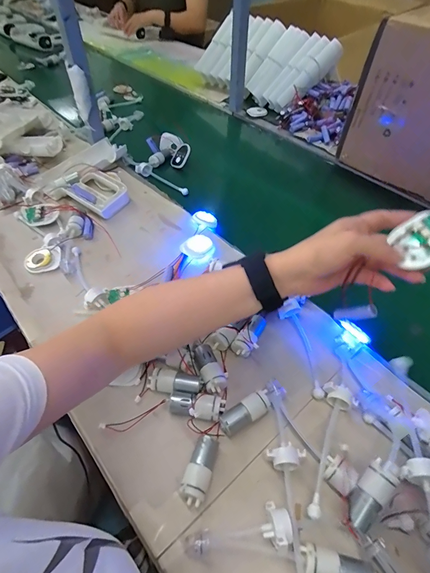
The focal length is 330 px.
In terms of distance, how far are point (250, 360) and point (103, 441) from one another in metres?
0.20

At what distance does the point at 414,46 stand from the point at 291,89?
0.36m

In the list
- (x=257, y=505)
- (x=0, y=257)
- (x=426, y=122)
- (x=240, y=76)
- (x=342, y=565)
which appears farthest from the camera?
(x=240, y=76)

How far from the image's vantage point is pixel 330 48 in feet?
2.92

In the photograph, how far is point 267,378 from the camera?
413mm

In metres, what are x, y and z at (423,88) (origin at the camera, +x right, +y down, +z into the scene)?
(0.385, -0.365, 0.607)

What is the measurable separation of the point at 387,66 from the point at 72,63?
0.61m

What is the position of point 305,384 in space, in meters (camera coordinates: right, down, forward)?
(0.113, 0.122, 0.410)

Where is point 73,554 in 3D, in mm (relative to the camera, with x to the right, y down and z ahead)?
(-93, 175, 216)

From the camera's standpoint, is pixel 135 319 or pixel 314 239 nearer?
pixel 314 239

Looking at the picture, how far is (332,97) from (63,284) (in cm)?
84.2

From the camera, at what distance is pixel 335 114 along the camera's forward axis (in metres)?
0.88

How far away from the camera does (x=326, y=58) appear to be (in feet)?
2.95

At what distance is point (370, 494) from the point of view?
0.30m

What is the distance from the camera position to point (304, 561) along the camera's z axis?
286 millimetres

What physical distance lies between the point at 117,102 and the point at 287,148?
55.8cm

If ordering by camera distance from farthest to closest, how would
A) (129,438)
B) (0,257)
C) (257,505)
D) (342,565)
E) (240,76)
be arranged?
(240,76)
(0,257)
(129,438)
(257,505)
(342,565)

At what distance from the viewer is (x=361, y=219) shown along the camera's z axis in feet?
1.10

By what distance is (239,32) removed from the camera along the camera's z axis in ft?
2.76

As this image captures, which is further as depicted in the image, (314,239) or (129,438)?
(129,438)

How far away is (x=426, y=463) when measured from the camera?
30.6 cm

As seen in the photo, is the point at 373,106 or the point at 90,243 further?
the point at 373,106

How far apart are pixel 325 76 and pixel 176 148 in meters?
0.50
